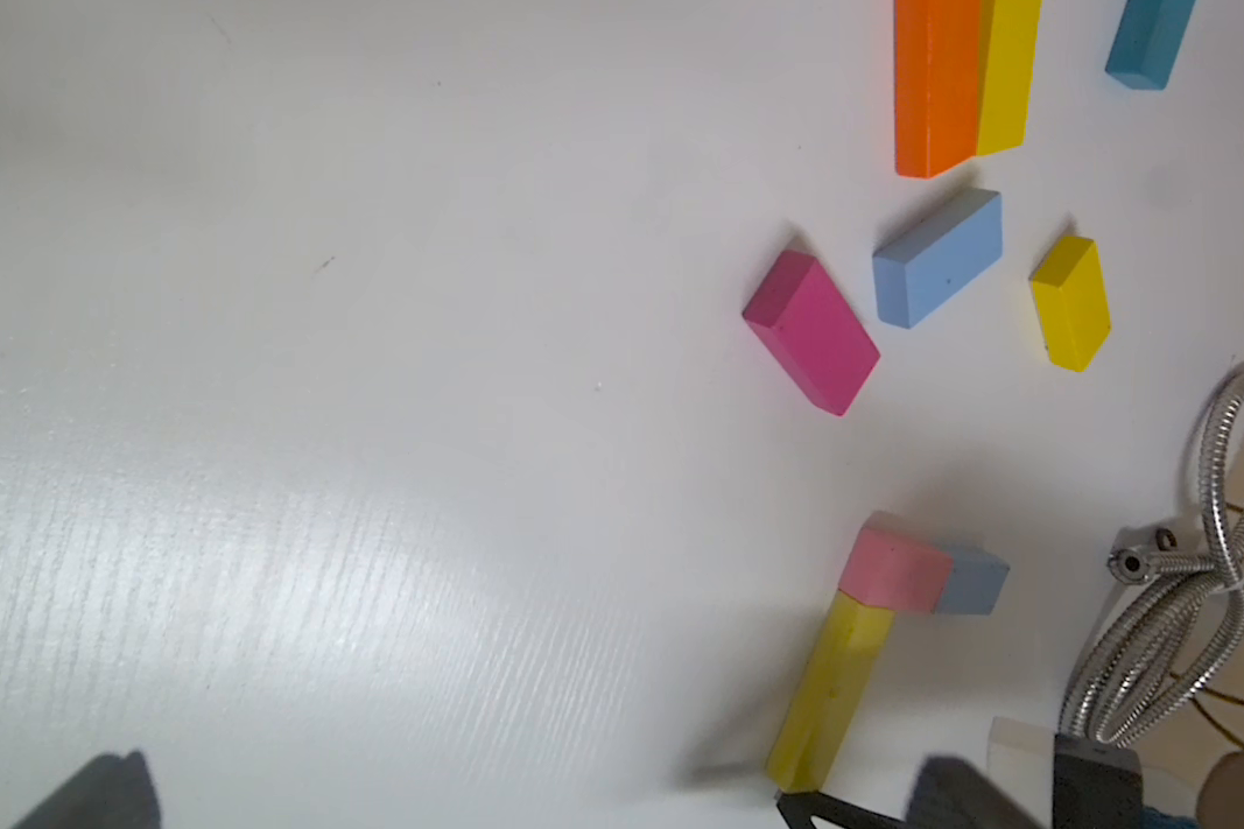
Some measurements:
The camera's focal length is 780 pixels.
closer: the pink block @ (802, 316) or the short yellow block @ (856, 627) ... The pink block.
width of the pink block @ (802, 316) ... 3.3 cm.
